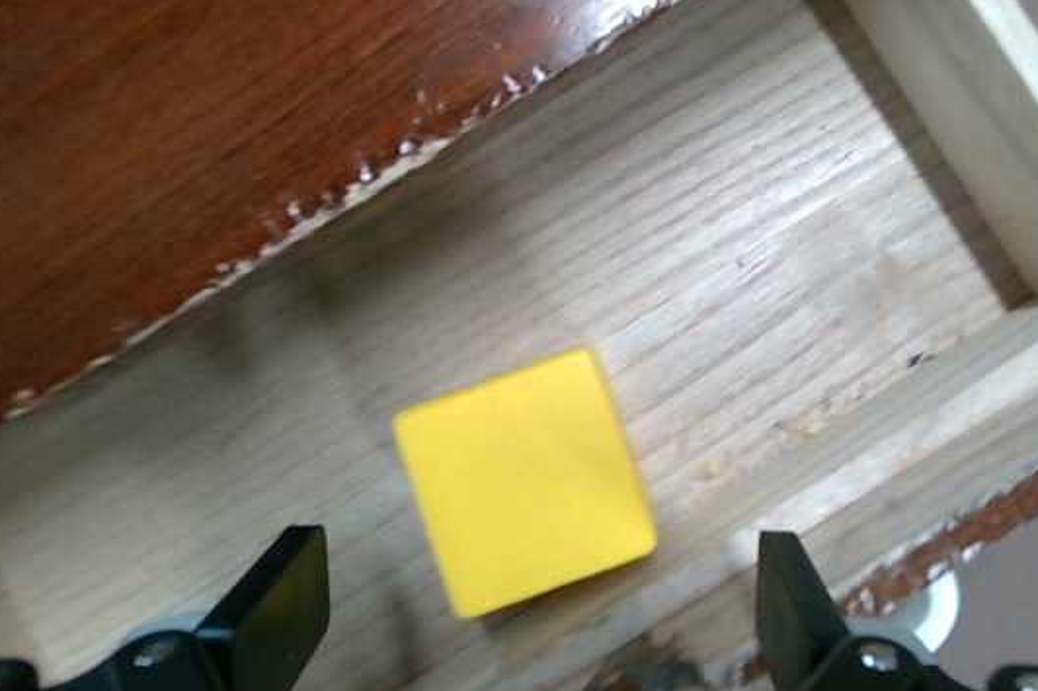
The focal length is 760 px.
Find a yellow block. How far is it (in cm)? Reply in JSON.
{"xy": [519, 459], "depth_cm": 17.1}
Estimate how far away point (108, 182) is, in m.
0.141
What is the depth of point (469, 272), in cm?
22.4
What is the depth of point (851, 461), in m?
0.181
